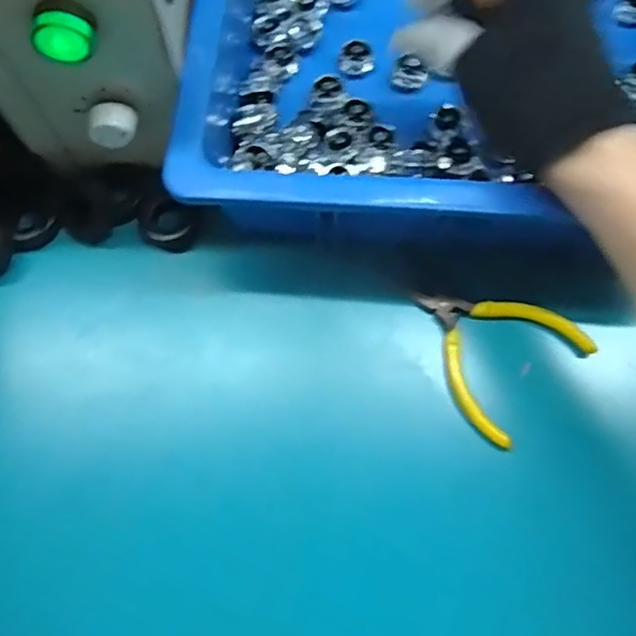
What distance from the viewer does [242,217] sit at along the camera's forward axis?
375 mm

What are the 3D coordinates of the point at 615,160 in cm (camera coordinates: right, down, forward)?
(11.9, -6.6, 26.0)

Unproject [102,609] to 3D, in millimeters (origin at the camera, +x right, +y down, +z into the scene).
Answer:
(-180, 236, 527)

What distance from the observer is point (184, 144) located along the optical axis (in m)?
0.31

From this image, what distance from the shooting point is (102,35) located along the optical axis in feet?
0.95

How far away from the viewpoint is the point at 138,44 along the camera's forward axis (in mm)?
297

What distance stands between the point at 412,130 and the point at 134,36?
185 mm

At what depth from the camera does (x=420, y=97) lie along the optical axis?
41.1 centimetres

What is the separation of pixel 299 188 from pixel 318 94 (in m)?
0.12

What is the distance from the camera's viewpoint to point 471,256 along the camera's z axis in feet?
1.26

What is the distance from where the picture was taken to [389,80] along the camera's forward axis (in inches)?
16.41

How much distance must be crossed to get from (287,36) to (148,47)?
0.478 feet

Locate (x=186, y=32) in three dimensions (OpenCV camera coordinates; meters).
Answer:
(-0.074, -0.160, 0.334)

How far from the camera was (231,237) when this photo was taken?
0.39m

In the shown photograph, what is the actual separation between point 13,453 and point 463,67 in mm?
431

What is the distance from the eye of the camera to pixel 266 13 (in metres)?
0.42

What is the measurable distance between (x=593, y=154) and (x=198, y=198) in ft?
0.59

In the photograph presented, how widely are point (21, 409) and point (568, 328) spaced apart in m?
0.40
